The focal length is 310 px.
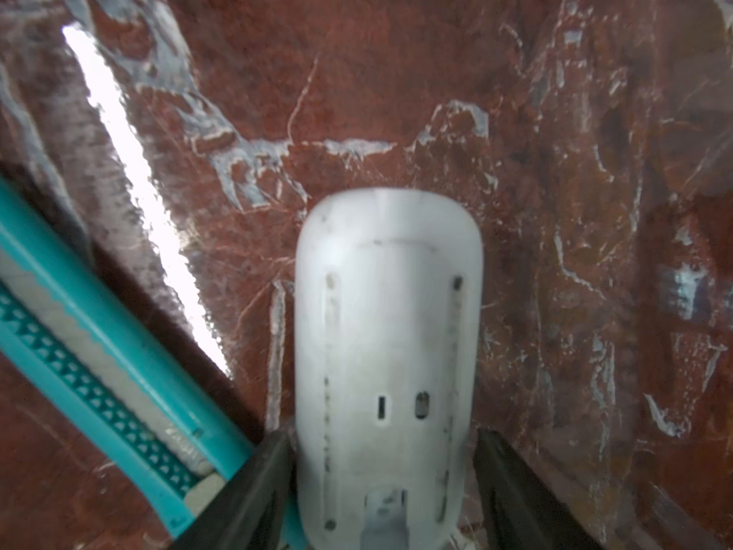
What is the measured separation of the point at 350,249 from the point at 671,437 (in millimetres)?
190

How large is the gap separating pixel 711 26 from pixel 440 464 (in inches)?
6.92

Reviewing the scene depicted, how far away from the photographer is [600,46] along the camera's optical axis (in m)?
0.101

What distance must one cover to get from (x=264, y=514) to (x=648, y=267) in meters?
0.163

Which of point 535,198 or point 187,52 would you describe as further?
point 535,198

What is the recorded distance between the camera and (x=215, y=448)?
9.5 cm

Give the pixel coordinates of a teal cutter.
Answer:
[70, 343]

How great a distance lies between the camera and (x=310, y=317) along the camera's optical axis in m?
0.084

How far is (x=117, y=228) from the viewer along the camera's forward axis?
9.2 centimetres

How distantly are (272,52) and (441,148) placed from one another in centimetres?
5.6

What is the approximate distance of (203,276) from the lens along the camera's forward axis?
0.320 feet

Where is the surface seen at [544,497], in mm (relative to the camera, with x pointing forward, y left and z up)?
(65, -39, -45)

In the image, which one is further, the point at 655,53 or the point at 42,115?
the point at 655,53

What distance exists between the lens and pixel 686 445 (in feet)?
0.490

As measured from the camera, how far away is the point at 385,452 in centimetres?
8.9

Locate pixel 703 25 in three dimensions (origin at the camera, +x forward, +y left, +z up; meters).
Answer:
(0.106, -0.125, 0.086)

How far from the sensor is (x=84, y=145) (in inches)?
3.41
